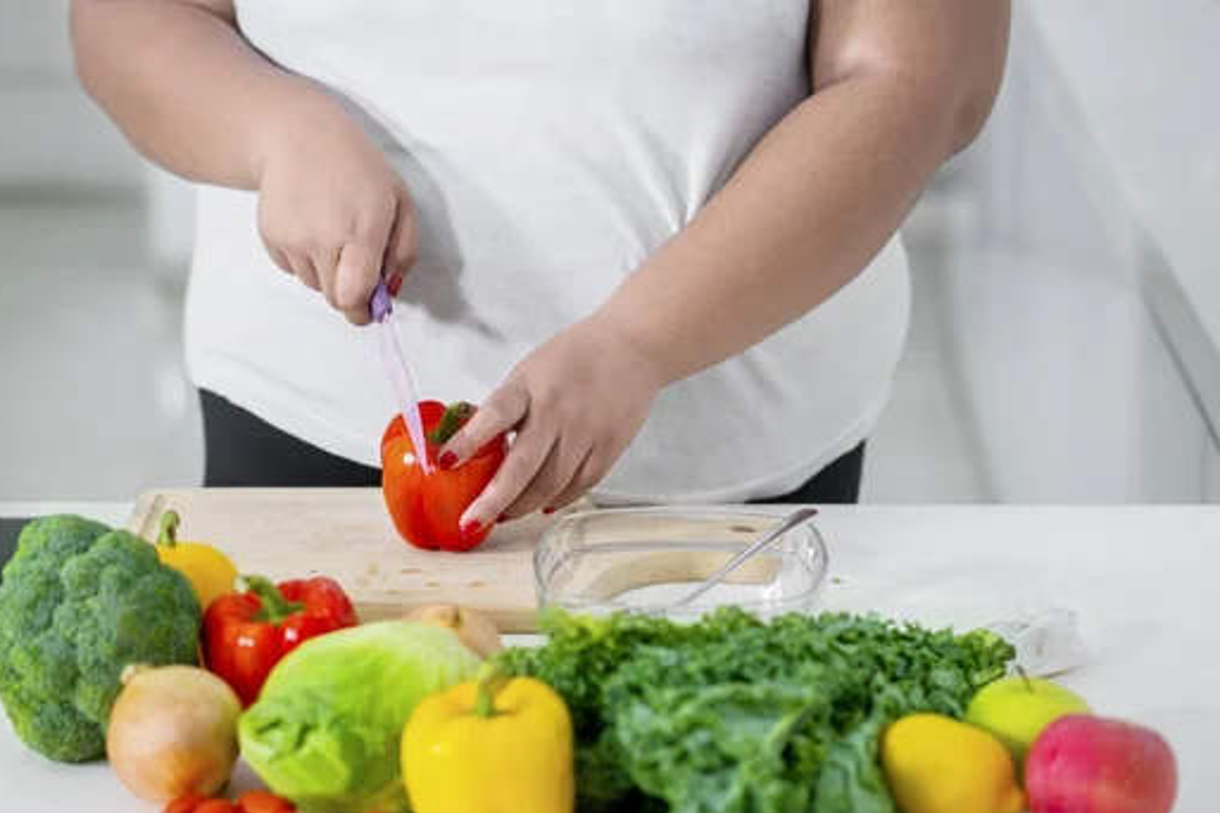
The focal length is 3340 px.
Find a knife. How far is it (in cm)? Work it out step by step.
Position in the image: (398, 372)
Endpoints: (379, 279), (426, 471)
Apparent size = √((426 − 379)² + (471 − 279)²) = 198 px
Physical size ≈ 13.3 cm
Distance = focal length × physical size ÷ apparent size = 3340 × 13.3 ÷ 198 = 224.4 cm
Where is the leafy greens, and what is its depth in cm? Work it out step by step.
Position in the image: (755, 733)
Endpoints: (502, 662), (959, 714)
Apparent size = √((959 − 502)² + (714 − 662)²) = 460 px
Physical size ≈ 22.9 cm
Distance = focal length × physical size ÷ apparent size = 3340 × 22.9 ÷ 460 = 166.3 cm
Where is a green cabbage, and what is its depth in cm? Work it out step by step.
Position in the image: (348, 714)
Endpoints: (269, 788), (441, 628)
Apparent size = √((441 − 269)² + (788 − 628)²) = 235 px
Physical size ≈ 12.0 cm
Distance = focal length × physical size ÷ apparent size = 3340 × 12.0 ÷ 235 = 170.6 cm
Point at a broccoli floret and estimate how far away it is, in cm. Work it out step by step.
Position in the image: (82, 631)
Endpoints: (24, 742), (129, 533)
Apparent size = √((129 − 24)² + (742 − 533)²) = 234 px
Physical size ≈ 12.6 cm
Distance = focal length × physical size ÷ apparent size = 3340 × 12.6 ÷ 234 = 179.8 cm
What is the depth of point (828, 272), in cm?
229.8
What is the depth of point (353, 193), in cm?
221.7
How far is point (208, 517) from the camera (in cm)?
224.3
